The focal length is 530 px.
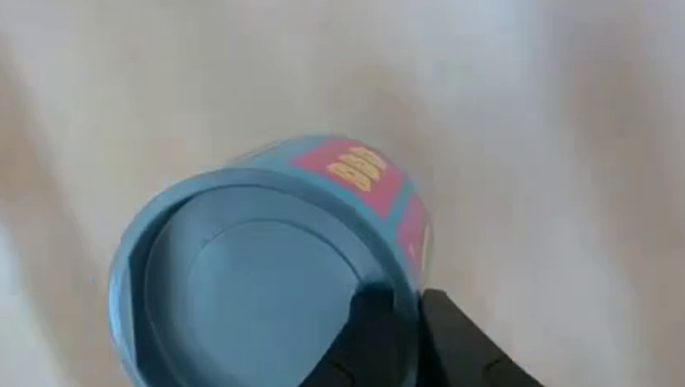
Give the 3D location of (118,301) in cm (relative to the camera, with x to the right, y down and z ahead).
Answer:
(-4.6, 2.2, 10.6)

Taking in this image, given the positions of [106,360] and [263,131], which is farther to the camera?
[106,360]

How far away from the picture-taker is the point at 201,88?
196mm

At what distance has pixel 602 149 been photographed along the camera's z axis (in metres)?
0.178

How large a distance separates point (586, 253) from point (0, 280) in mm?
231

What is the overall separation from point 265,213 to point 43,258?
0.154 m

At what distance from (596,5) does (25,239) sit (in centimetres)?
22.9

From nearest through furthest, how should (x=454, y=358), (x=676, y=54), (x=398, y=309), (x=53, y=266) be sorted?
(x=454, y=358) < (x=398, y=309) < (x=676, y=54) < (x=53, y=266)

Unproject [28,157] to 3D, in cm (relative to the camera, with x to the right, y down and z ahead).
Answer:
(-12.5, -1.4, 21.0)

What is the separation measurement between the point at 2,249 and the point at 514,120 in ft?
0.682

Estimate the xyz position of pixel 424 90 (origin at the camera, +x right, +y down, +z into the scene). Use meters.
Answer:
(0.028, -0.035, 0.185)

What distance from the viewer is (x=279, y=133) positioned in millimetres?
194

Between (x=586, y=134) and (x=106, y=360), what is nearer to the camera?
(x=586, y=134)

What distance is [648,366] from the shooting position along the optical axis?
0.183m

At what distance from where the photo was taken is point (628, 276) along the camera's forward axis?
18.1cm

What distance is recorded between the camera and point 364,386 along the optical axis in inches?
2.61

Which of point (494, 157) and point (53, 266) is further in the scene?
point (53, 266)

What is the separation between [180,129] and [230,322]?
0.108 metres

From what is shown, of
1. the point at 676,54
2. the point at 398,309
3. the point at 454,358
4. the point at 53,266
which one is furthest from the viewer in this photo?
the point at 53,266

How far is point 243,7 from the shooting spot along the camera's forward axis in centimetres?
19.1

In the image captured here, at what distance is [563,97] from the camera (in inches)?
7.03

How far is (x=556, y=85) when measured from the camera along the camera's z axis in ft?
0.586
